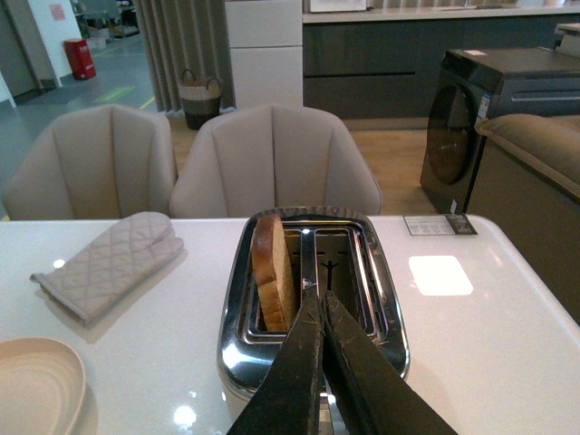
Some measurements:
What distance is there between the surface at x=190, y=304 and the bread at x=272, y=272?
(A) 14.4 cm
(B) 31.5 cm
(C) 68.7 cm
B
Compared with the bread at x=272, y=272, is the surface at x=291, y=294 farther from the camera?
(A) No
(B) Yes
B
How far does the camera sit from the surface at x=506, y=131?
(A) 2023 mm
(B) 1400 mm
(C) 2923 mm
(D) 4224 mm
B
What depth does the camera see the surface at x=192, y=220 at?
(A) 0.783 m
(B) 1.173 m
A
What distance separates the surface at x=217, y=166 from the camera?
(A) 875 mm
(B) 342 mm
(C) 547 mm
A
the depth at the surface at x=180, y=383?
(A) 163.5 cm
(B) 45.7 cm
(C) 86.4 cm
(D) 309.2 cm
B
